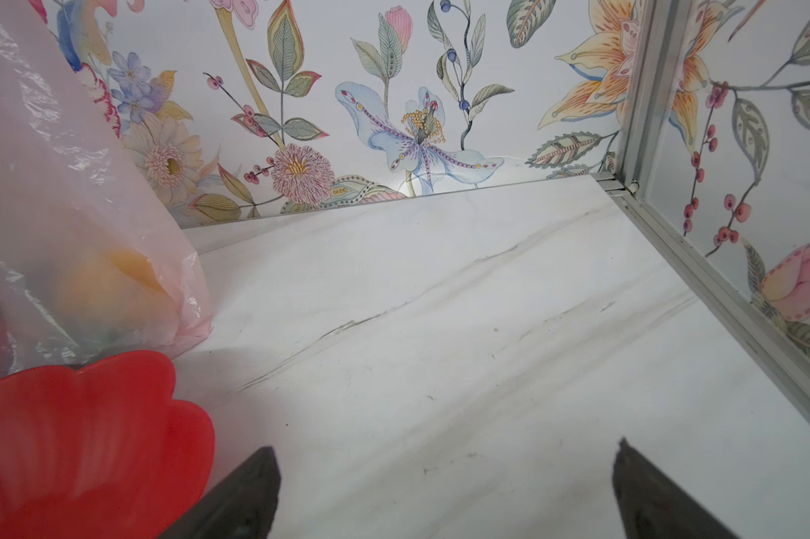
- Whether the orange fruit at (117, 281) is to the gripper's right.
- no
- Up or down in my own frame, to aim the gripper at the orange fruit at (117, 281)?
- down
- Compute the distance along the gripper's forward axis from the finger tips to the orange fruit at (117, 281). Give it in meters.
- 0.189m
